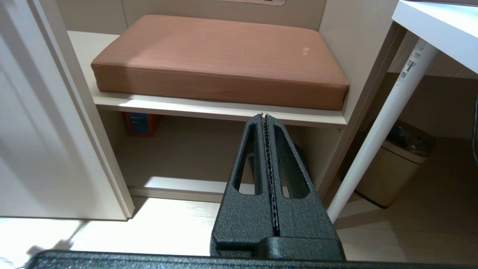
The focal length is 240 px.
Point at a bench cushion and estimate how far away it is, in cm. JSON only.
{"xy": [220, 55], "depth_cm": 69.0}
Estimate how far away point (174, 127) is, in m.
1.11
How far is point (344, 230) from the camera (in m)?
0.87
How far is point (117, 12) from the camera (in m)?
0.95
